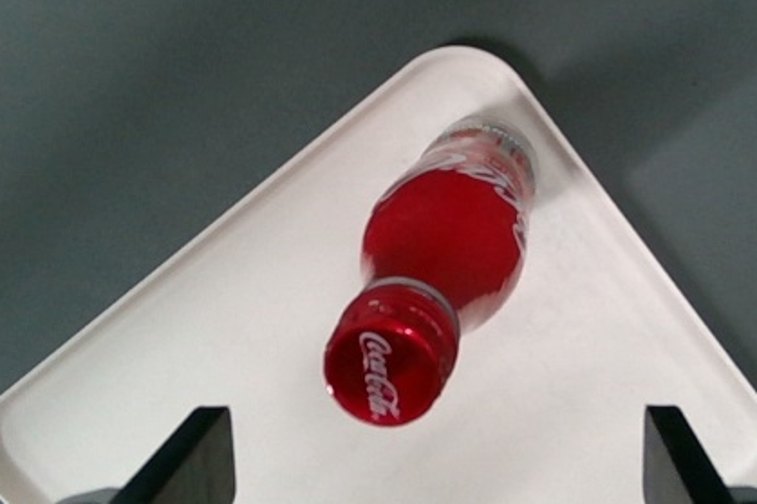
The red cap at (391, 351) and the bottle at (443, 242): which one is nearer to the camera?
Going with the red cap.

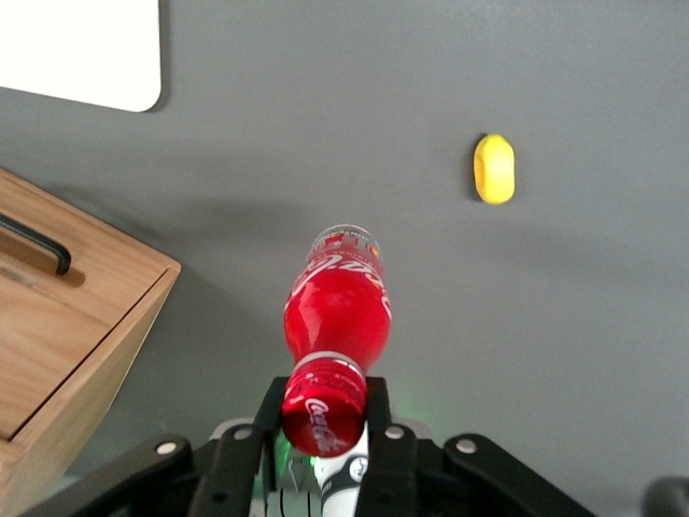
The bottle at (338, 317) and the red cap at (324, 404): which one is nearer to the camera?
Going with the red cap.

